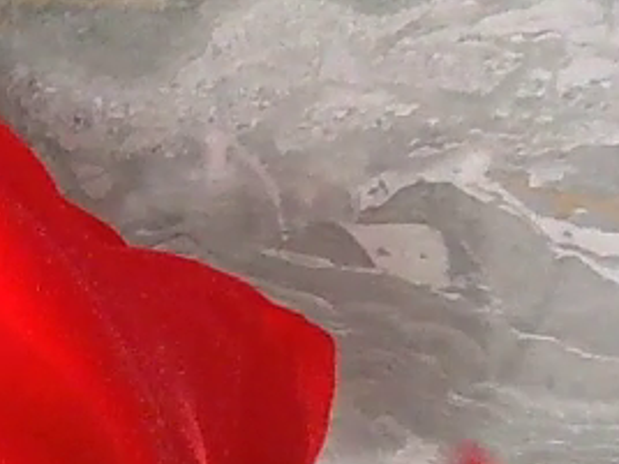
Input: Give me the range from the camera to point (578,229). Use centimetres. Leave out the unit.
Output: 29.8
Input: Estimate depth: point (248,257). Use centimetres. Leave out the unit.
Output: 31.0
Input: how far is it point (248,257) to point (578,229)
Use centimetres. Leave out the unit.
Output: 10.6
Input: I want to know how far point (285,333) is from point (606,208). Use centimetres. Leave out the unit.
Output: 10.8
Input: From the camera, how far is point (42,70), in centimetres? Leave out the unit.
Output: 31.2
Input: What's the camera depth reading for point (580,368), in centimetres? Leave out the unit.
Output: 30.1
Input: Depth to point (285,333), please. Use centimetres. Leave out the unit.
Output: 29.2
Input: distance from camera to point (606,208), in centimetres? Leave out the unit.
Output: 29.7
